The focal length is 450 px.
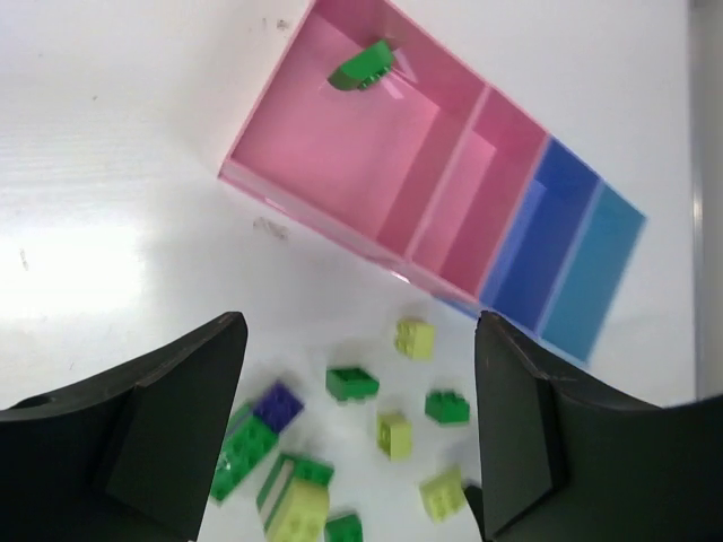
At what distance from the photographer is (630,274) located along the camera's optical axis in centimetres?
53.8

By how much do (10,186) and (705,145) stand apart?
0.76 meters

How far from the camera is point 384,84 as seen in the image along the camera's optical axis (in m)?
0.40

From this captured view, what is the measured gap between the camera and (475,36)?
0.43 meters

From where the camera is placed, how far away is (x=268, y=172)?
362 mm

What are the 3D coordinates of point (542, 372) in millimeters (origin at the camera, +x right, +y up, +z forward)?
(37, -20, 91)

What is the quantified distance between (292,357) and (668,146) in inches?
20.75

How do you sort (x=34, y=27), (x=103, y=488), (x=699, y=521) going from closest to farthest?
1. (x=699, y=521)
2. (x=103, y=488)
3. (x=34, y=27)

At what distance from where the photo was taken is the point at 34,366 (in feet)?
1.02

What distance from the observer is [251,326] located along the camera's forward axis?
0.36m

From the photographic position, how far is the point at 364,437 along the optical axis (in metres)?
0.41

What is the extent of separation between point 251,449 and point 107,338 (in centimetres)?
13.6

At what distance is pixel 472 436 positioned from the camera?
0.46m

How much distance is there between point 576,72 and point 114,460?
21.89 inches

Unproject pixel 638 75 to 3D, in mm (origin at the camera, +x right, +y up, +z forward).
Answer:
(329, 238, 521)

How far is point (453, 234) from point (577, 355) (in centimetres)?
17.0

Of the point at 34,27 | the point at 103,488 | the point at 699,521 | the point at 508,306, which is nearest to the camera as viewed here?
the point at 699,521

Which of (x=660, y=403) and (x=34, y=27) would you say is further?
(x=660, y=403)

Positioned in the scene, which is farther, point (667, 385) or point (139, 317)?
point (667, 385)

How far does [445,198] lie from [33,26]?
343mm

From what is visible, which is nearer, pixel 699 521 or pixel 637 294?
pixel 699 521

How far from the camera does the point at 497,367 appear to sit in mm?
119

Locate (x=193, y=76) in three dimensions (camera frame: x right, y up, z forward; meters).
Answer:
(-0.129, 0.153, 0.339)
